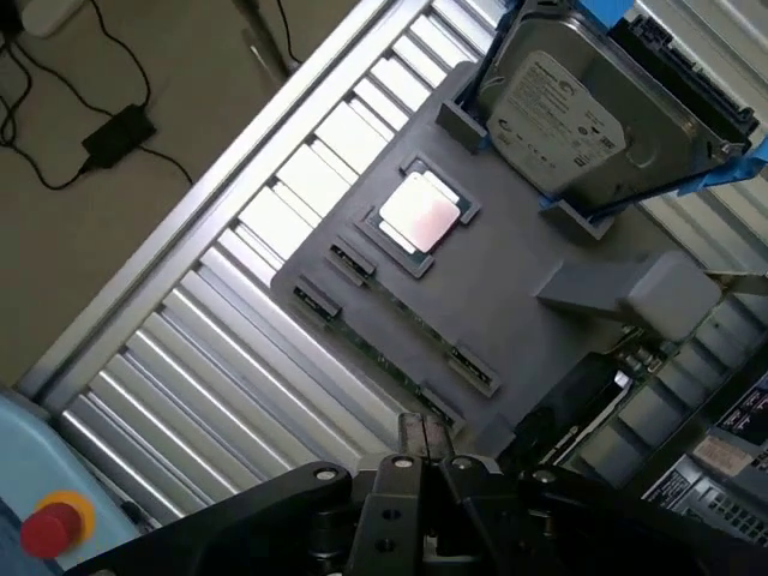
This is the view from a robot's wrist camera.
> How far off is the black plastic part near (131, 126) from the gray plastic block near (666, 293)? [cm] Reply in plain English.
About 128.0 centimetres.
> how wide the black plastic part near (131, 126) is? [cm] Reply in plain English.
About 8.9 centimetres.
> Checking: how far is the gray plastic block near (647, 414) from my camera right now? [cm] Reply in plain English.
About 33.4 centimetres from the camera.
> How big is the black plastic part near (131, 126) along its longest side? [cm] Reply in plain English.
It's 19.4 centimetres long.
